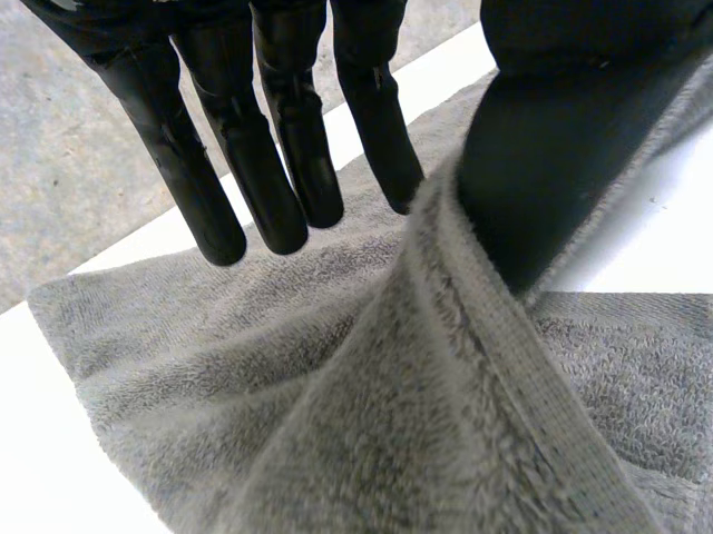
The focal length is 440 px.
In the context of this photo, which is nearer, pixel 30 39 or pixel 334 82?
pixel 30 39

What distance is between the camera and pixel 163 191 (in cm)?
60.4

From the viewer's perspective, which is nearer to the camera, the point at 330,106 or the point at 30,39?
the point at 30,39

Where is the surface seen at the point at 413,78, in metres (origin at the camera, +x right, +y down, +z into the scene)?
(0.087, -0.300, 0.678)

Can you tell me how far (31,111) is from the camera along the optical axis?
19.92 inches

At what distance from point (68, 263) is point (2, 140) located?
157 mm

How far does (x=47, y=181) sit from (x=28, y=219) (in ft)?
0.169

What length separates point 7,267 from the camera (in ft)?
1.733

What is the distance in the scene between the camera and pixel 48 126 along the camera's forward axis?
1.698 ft

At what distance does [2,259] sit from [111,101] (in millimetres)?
234

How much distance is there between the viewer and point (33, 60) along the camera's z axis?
0.496m

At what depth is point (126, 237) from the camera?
0.585 metres

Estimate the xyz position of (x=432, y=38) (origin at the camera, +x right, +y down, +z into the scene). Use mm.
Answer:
(137, -424, 791)

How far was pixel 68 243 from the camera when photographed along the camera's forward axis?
1.828 feet

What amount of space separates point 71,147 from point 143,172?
84mm

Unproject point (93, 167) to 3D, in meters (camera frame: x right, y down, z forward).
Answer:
(-0.337, -0.132, 0.552)

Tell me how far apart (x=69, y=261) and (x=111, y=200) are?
0.314 ft

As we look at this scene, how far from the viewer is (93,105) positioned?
536 millimetres

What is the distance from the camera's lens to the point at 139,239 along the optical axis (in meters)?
0.560

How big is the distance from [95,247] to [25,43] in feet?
0.795
